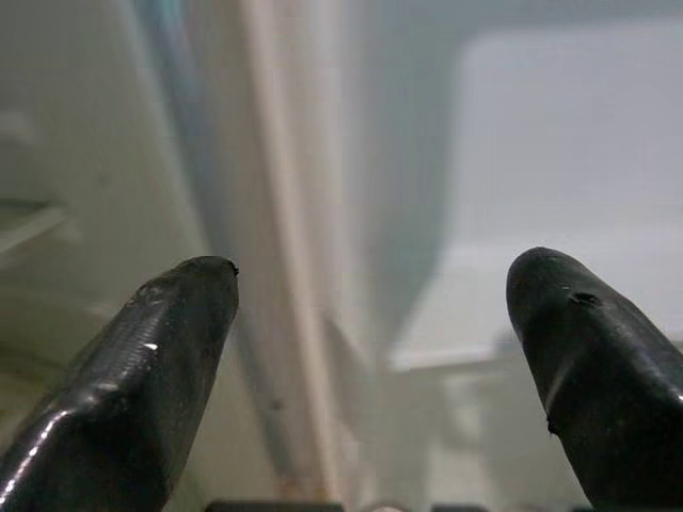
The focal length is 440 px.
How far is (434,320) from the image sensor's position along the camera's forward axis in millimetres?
207

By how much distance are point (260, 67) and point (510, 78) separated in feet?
0.346

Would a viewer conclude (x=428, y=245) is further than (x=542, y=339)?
Yes

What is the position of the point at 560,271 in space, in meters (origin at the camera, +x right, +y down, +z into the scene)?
(0.041, 0.003, 0.083)

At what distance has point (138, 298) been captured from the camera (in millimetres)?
72

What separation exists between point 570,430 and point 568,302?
0.073ft

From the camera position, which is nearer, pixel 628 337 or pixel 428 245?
pixel 628 337

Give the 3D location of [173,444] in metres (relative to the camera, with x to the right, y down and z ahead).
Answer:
(-0.028, 0.030, 0.069)

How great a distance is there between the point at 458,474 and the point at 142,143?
35.6cm

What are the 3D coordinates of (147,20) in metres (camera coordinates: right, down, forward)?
(-0.081, -0.096, 0.174)

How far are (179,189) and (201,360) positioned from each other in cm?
17.0

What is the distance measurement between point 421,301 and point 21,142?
0.234 metres

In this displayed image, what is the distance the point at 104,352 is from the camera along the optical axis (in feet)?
0.199

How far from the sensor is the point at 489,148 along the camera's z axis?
20.0cm

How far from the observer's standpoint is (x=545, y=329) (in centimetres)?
8.1

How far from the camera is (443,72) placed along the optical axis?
0.591ft

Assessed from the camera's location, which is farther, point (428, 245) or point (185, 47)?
point (428, 245)

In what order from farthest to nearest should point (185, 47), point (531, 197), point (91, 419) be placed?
point (531, 197), point (185, 47), point (91, 419)

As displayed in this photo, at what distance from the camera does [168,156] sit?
0.706 ft

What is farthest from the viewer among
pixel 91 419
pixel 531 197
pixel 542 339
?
pixel 531 197

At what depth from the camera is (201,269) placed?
85mm

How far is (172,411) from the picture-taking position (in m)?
0.067

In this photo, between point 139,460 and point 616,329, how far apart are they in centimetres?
7.3
